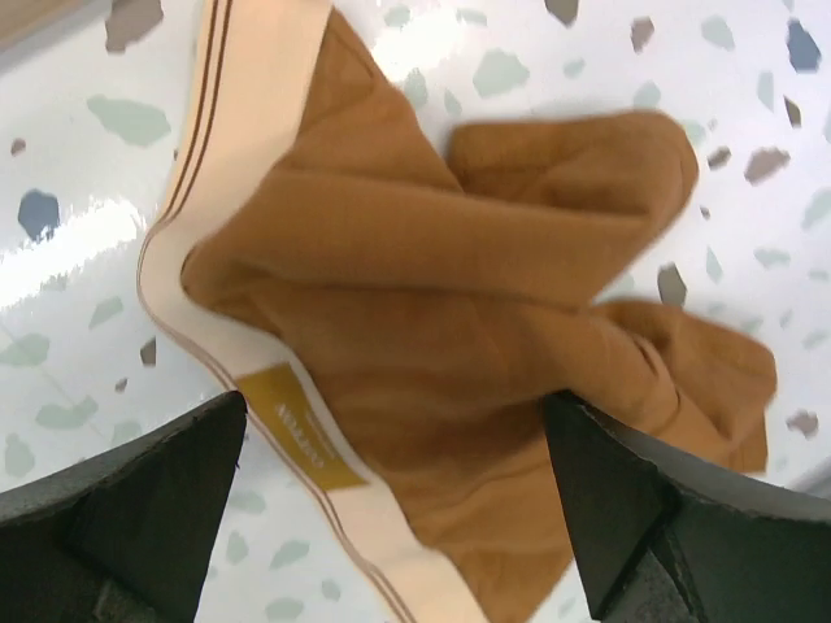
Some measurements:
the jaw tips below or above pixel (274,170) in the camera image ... below
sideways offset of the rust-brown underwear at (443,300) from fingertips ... right 0.5 inches
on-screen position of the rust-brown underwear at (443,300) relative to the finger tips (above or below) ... above
